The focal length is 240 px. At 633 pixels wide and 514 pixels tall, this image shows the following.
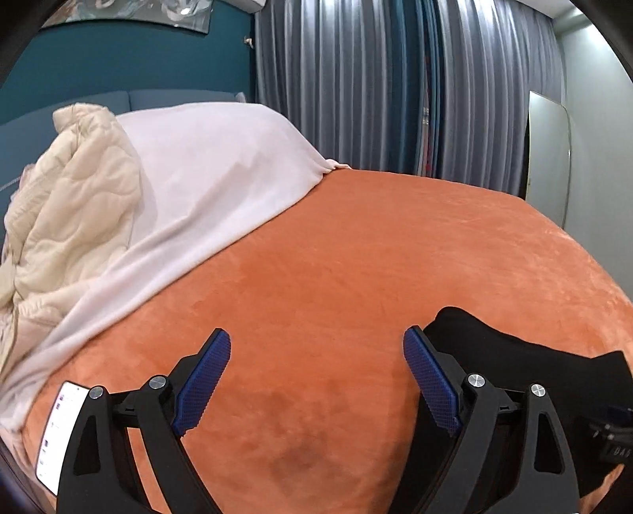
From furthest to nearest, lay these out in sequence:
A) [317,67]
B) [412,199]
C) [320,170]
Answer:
1. [317,67]
2. [320,170]
3. [412,199]

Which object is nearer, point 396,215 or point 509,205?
point 396,215

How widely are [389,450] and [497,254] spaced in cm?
49.8

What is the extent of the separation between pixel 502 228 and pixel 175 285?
2.854 ft

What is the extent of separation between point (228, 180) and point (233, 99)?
142.6 centimetres

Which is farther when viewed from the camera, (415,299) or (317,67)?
(317,67)

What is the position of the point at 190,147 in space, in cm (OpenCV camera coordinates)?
(-30.2, -28.3, 47.5)

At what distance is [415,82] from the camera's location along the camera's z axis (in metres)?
1.310

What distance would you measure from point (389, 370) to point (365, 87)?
194.5 centimetres

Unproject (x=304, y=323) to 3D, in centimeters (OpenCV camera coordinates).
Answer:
(-1.7, 7.0, 30.0)

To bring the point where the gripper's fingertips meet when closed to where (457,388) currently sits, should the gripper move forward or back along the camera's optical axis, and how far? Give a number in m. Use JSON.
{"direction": "back", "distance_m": 0.064}

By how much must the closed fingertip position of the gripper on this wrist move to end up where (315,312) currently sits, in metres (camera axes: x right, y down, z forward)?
(-0.003, 0.026, 0.187)

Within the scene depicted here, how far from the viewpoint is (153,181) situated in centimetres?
40.3

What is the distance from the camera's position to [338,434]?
17.2cm

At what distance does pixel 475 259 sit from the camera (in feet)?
1.420

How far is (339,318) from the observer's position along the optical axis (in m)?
0.307

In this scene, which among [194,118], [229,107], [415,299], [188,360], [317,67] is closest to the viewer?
[188,360]

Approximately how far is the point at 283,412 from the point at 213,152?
56.7 centimetres

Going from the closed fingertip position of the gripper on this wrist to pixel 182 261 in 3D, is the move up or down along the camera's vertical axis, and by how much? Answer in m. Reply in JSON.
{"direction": "up", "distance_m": 0.043}

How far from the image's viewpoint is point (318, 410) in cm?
19.5

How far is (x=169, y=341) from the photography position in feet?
0.850

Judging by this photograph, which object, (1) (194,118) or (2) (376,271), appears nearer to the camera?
(2) (376,271)

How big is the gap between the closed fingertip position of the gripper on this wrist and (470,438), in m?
0.097

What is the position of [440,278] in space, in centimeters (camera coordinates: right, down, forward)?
(20.9, 2.0, 37.9)

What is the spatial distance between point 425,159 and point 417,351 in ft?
6.119

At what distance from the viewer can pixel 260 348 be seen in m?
0.262

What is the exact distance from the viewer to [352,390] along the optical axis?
0.213 meters
